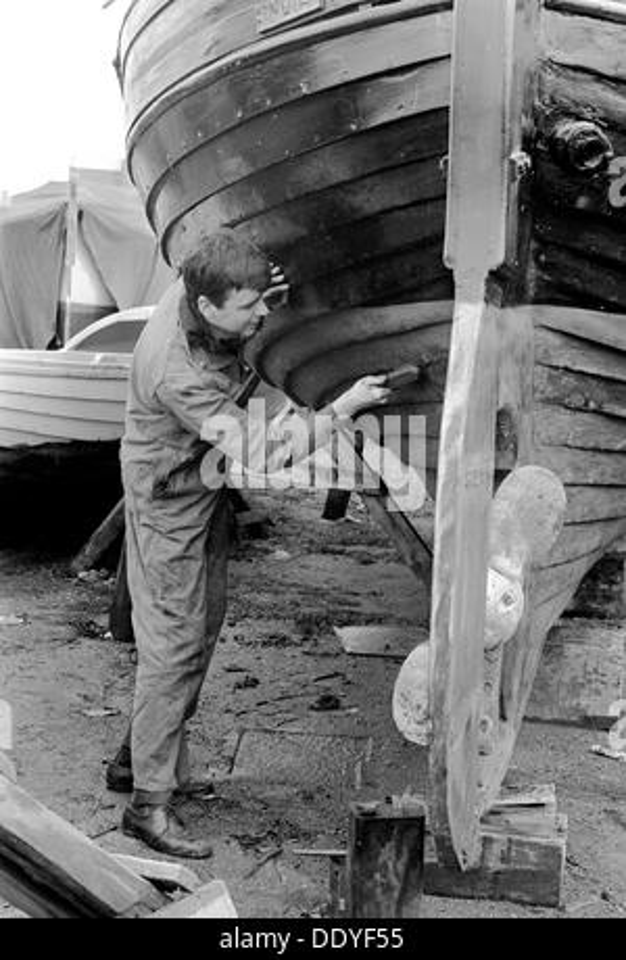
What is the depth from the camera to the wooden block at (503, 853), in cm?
314.6
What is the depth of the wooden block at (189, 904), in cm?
244.1
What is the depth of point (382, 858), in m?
2.725
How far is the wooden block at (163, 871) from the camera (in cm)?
267.4
